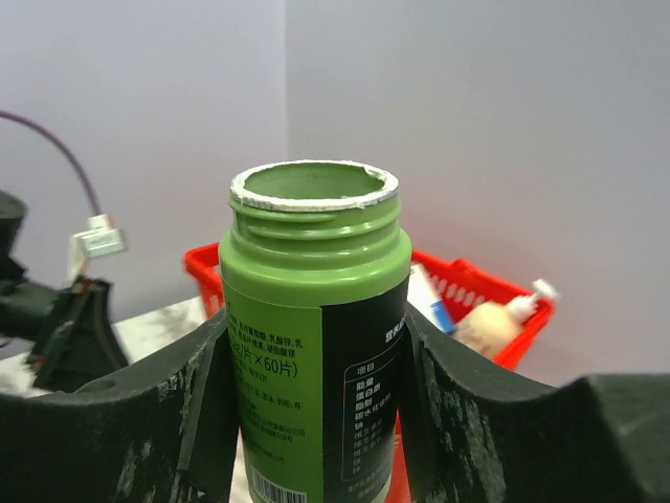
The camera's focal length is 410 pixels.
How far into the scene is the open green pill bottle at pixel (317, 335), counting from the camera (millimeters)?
Maybe 89 mm.

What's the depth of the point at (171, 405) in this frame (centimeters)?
7.4 cm, roughly.

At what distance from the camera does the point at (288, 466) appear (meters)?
The depth is 0.106 m.

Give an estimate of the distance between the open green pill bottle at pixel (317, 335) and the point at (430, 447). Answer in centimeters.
Approximately 3.4 cm.

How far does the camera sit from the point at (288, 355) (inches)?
Roughly 3.6 in.

